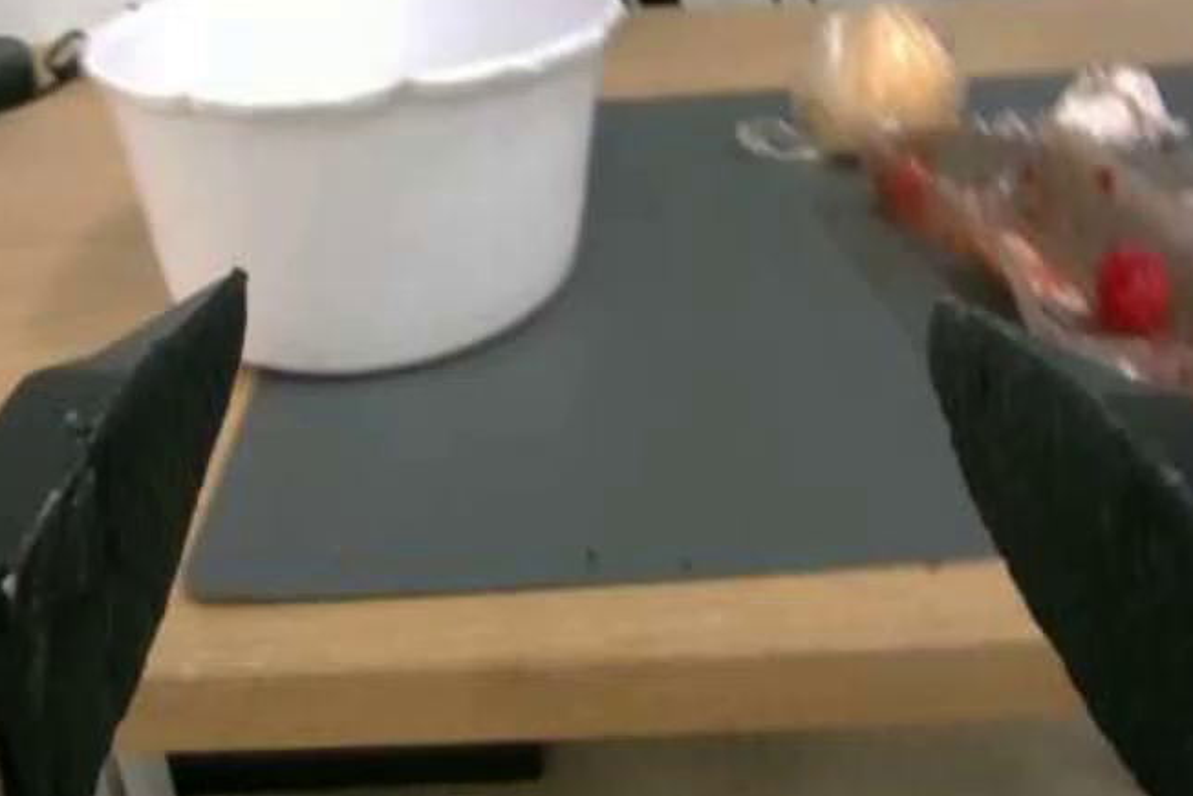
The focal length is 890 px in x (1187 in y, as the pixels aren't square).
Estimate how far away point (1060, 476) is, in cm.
10.0
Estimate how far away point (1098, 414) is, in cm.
9.4
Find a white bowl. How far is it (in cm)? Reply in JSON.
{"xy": [354, 130], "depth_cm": 31.8}
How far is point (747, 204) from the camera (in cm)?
47.3
